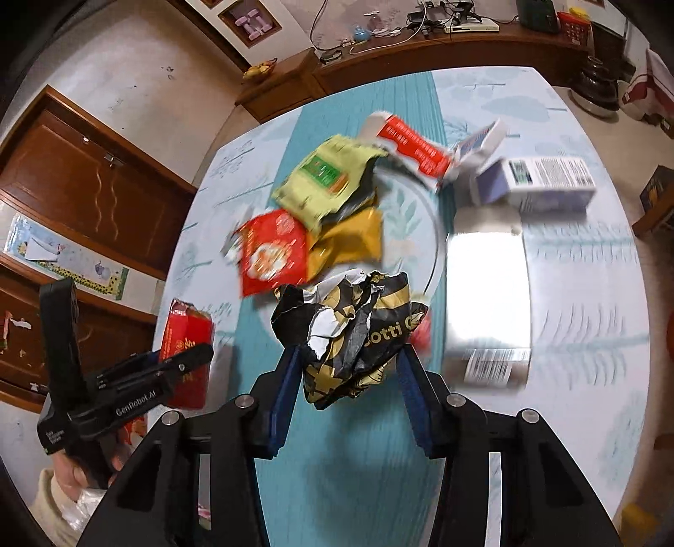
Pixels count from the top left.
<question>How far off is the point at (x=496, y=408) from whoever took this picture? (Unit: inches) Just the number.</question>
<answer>5.5</answer>
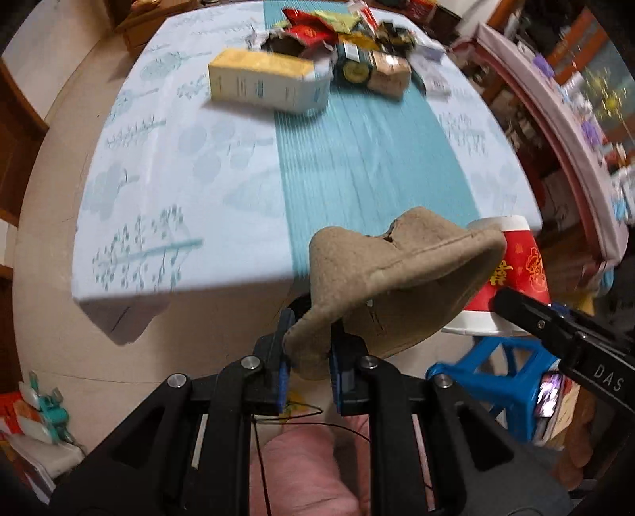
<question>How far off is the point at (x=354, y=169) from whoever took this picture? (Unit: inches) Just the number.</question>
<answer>9.0</answer>
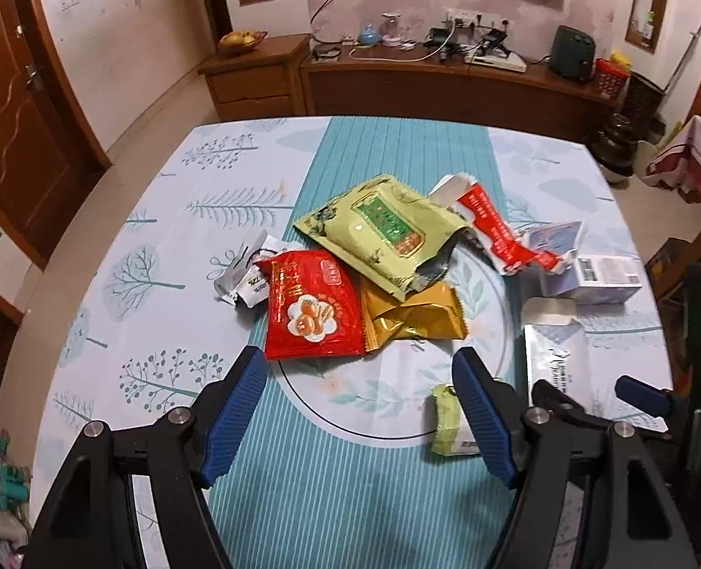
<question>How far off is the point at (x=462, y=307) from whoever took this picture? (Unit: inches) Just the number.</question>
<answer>10.1</answer>
